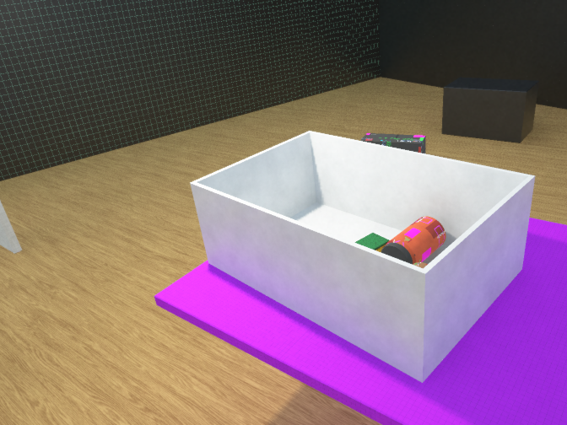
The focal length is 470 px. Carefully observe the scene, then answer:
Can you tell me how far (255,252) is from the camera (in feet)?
3.27

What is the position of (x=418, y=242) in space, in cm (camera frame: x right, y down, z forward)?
(29.1, 6.5, 101.6)

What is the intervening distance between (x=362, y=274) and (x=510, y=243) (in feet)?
1.12

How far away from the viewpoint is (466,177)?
100.7 centimetres

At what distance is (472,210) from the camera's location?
1.03 meters

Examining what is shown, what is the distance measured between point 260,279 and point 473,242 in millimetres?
453

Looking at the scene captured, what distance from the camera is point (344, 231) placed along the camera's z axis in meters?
1.23

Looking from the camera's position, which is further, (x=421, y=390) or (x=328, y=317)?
(x=328, y=317)

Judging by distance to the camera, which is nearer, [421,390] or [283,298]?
[421,390]

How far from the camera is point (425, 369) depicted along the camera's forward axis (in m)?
0.77

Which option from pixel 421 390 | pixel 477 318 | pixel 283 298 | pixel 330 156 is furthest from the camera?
pixel 330 156

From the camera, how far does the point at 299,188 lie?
132.9cm

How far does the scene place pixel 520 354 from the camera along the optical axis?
2.638ft

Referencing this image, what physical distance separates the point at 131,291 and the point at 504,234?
183.4 cm

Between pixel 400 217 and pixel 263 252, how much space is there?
40.5cm

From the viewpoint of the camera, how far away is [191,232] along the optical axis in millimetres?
2721

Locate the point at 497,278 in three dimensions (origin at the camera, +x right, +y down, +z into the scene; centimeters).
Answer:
(41.5, 12.8, 90.8)

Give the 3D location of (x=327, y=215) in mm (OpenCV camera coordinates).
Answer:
(124, 8, 1320)

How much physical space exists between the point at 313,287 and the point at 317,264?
63mm

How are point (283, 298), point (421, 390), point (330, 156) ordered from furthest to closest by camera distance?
1. point (330, 156)
2. point (283, 298)
3. point (421, 390)

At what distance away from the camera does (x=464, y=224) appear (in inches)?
41.63

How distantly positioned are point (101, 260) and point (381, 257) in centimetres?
216.4
